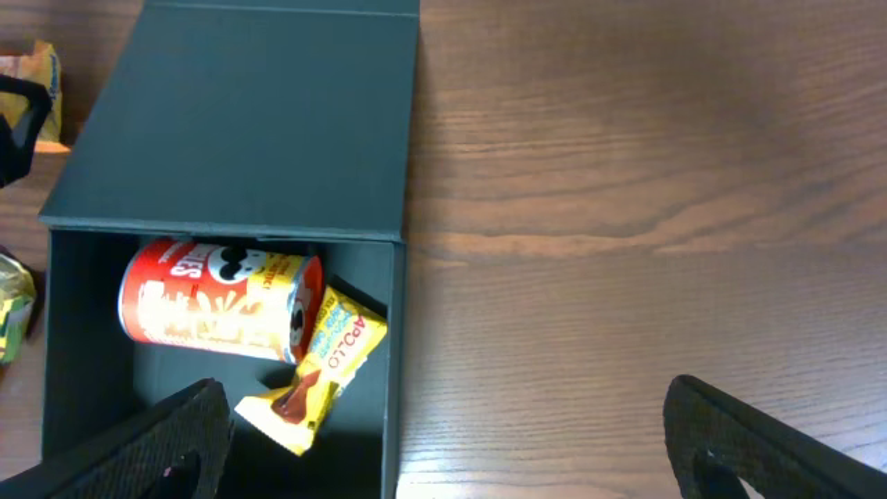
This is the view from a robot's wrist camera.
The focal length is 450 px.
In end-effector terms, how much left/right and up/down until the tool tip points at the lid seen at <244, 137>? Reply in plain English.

About 4.8 inches left and 0.7 inches up.

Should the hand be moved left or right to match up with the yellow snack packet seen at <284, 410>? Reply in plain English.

It's left for the yellow snack packet seen at <284, 410>.

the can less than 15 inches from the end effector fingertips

Yes.

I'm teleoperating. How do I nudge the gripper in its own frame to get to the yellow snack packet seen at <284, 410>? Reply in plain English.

The hand-frame displacement from the fingertips to the yellow snack packet seen at <284, 410> is 4.1 inches left, 6.0 inches down and 6.1 inches forward.

